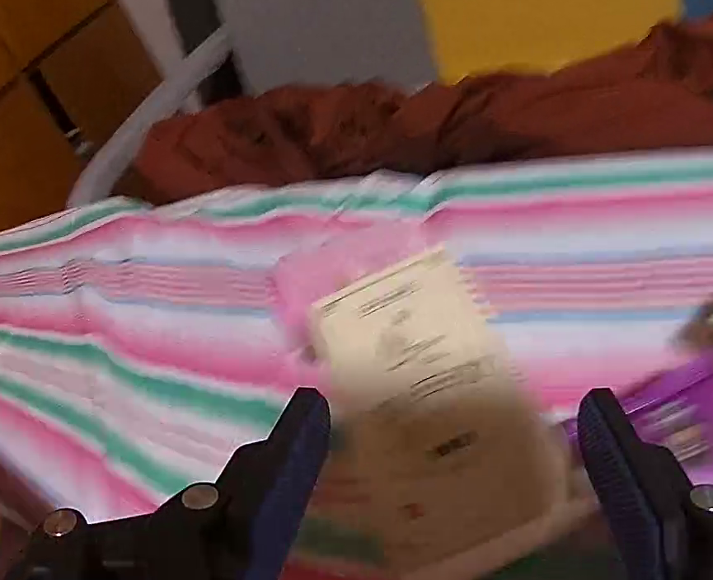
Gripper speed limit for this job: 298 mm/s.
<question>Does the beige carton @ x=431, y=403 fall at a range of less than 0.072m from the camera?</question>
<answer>nope</answer>
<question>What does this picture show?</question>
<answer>A blurry view past two dark gripper fingers of a beige, box-like item with printing on it, in front of a colourful striped cloth, with a pink item behind it and a purple item to the right.</answer>
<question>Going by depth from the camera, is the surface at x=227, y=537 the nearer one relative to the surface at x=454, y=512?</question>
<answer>yep</answer>
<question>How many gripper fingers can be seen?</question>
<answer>Two fingers</answer>
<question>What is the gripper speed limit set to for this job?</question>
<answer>298 mm/s</answer>
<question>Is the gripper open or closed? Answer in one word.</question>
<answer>Open</answer>
